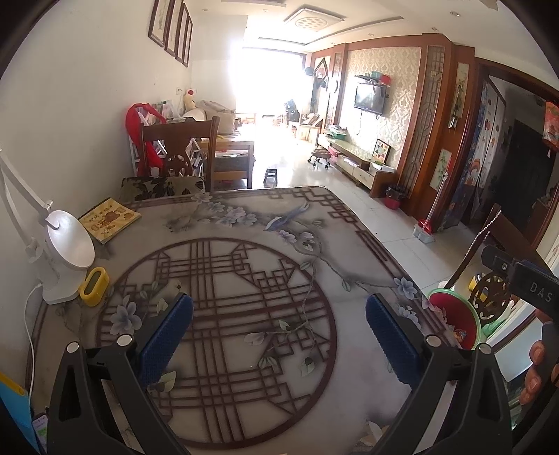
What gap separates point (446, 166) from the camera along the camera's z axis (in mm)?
1727

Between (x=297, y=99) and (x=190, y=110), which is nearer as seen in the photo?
(x=190, y=110)

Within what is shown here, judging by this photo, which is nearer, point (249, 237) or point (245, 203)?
point (249, 237)

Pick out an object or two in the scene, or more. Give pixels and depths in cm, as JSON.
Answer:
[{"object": "table", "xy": [245, 224], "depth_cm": 54.8}]

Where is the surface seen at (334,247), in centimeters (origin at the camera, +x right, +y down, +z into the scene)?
(13.2, 2.8, 50.9)

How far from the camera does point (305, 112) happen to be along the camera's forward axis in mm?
4626

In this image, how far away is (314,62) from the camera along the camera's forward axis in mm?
3930

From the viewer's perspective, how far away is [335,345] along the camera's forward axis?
308 mm

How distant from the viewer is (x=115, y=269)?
1.216 ft

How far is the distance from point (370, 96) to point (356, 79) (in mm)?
558

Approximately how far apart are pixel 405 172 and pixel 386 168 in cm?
27.5

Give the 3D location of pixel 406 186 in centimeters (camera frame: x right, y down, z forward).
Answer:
(160.7, -62.1, 233.1)

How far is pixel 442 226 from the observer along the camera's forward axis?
2087mm

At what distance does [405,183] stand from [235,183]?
210.1cm

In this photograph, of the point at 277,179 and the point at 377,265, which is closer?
the point at 377,265

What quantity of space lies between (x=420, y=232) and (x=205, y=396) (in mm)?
2353

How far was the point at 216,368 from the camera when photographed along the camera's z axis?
0.260m

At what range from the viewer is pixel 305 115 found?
453.0 centimetres
